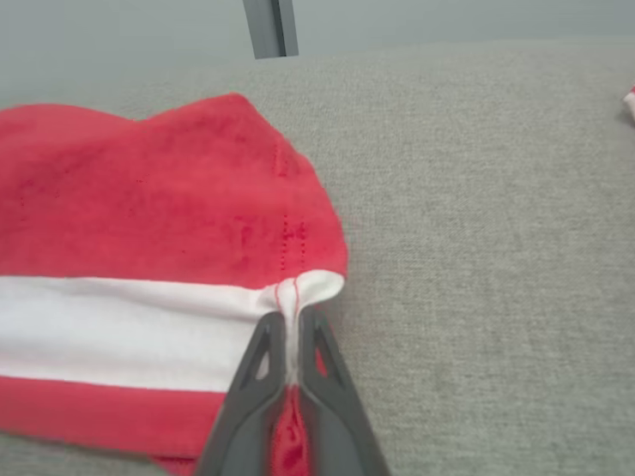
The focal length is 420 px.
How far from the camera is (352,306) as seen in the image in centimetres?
13.4

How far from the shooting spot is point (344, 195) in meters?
0.176

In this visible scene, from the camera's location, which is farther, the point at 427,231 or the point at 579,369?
the point at 427,231

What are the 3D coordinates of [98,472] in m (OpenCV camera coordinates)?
(-0.058, 0.062, 0.102)

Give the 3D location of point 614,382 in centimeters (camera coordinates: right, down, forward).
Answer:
(7.8, 3.8, 11.2)

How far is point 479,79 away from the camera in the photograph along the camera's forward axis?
0.257 m

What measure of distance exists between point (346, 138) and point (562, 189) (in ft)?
0.309

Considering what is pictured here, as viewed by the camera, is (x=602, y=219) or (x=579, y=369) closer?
(x=579, y=369)

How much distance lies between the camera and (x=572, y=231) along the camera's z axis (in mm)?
153

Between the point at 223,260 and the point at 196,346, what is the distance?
0.086 feet

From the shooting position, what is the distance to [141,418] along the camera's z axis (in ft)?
0.343

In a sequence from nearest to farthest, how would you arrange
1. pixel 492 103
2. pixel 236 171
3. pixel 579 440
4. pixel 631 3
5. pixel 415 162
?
pixel 579 440, pixel 236 171, pixel 415 162, pixel 492 103, pixel 631 3

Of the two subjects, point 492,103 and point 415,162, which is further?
point 492,103

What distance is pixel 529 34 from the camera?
605 mm

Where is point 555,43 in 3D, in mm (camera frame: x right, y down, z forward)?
(153, -125, 297)

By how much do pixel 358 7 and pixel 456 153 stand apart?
1.614 ft

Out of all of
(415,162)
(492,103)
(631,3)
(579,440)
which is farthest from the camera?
(631,3)

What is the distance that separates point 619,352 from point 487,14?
591mm

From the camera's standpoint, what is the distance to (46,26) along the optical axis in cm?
64.9

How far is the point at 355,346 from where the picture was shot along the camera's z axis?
123 millimetres

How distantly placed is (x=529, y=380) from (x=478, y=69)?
210 mm

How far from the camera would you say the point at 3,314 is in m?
0.120

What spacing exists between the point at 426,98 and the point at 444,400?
0.573 feet
